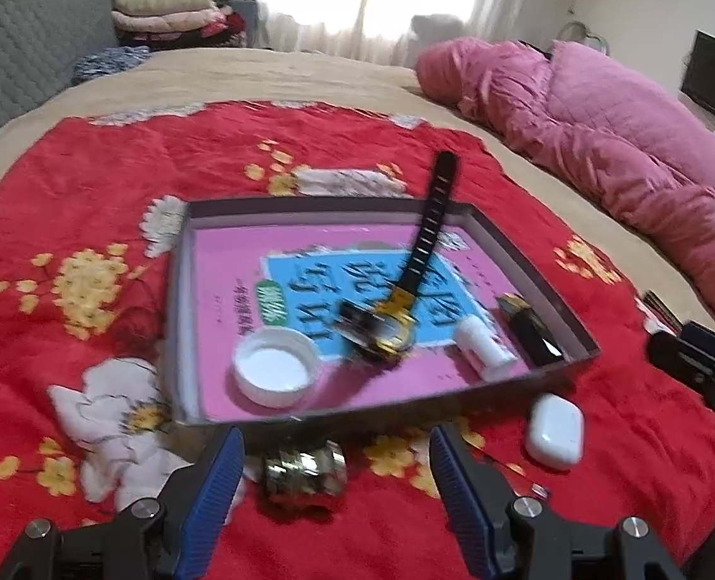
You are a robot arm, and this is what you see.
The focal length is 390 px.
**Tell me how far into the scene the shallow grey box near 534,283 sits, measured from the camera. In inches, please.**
13.2 inches.

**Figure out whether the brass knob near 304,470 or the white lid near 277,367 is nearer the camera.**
The brass knob.

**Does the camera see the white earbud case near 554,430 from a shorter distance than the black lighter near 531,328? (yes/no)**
Yes.

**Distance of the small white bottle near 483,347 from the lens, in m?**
0.249 meters.

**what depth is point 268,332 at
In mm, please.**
234 millimeters.

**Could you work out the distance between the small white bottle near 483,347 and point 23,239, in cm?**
40.5 centimeters.

